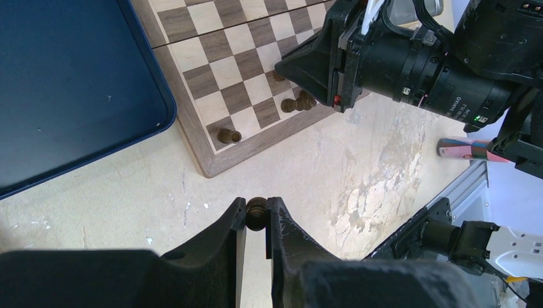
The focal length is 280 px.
Input: Camera-to-spot at (254, 24) range?
Output: About 31.6 cm
Input: What's the z-distance of the spot at (353, 65) from the camera?
Output: About 21.9 cm
Input: What depth does the camera see the spot at (524, 256) at?
Output: About 40.0 cm
Input: what depth is the spot at (193, 93) at
Output: About 28.7 cm
